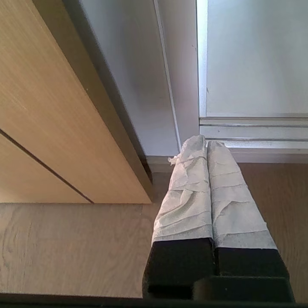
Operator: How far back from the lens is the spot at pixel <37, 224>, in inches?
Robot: It's about 30.3 in away.
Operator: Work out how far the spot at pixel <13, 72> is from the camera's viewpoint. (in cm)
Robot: Depth: 30.7 cm.
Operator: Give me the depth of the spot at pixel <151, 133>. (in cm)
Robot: It's roughly 63.9 cm from the lens.
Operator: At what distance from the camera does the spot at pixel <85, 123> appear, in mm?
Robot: About 388 mm from the camera.
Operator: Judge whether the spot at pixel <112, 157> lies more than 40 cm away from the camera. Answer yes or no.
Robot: yes
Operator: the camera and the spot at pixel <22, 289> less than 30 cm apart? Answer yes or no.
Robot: no
